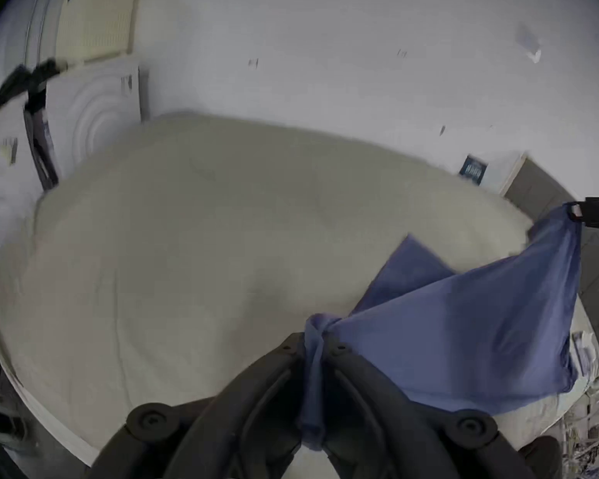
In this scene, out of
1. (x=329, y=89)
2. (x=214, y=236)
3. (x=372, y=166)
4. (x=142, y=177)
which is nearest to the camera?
(x=214, y=236)

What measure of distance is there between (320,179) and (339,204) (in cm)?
11.5

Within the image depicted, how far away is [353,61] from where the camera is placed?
0.73 metres

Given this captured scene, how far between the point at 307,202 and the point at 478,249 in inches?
18.80

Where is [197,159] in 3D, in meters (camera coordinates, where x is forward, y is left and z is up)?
(0.535, 0.281, 0.216)

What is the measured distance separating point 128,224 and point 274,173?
354 millimetres

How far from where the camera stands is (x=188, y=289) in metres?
0.28

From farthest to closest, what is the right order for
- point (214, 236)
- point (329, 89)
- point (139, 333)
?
point (329, 89) > point (214, 236) > point (139, 333)

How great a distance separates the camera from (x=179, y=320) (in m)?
0.25

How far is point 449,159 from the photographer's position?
3.119 ft

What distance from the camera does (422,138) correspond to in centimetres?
91.2

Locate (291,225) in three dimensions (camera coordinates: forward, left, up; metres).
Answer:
(0.398, 0.015, 0.026)

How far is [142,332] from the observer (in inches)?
8.76

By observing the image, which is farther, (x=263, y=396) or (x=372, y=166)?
(x=372, y=166)

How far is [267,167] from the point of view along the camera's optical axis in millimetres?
553

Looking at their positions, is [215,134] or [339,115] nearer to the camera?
[215,134]

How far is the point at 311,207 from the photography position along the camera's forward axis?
0.45m

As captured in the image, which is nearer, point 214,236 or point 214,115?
point 214,236

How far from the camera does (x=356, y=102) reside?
0.86m

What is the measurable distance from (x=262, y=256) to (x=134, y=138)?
754 mm

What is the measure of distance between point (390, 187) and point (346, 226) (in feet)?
0.94

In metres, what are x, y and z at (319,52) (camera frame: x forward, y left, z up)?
(0.724, -0.071, 0.813)

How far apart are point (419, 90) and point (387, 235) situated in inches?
33.43
